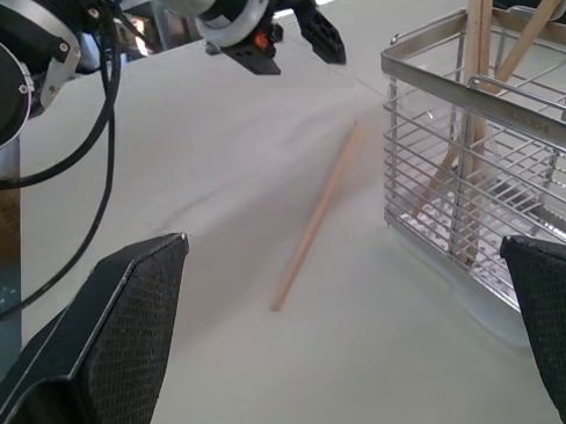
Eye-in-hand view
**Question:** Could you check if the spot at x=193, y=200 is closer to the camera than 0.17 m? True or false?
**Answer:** False

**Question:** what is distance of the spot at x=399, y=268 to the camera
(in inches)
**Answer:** About 12.6 in

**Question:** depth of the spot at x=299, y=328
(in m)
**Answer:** About 0.293 m

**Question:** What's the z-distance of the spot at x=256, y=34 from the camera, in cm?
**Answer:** About 34.0 cm

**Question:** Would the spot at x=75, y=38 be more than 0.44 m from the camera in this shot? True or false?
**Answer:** False

